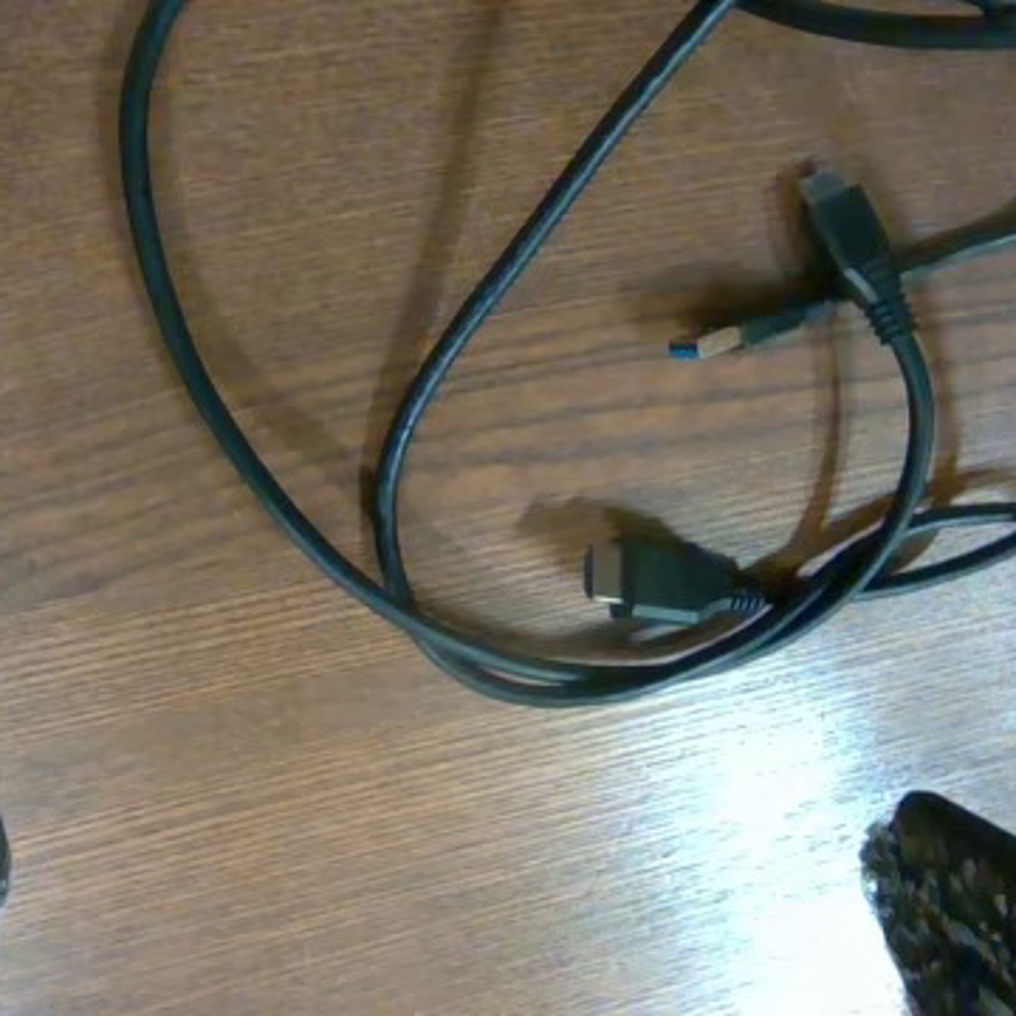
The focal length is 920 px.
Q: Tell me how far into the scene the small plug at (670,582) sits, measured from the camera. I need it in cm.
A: 22.4
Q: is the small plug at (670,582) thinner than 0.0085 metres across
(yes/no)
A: No
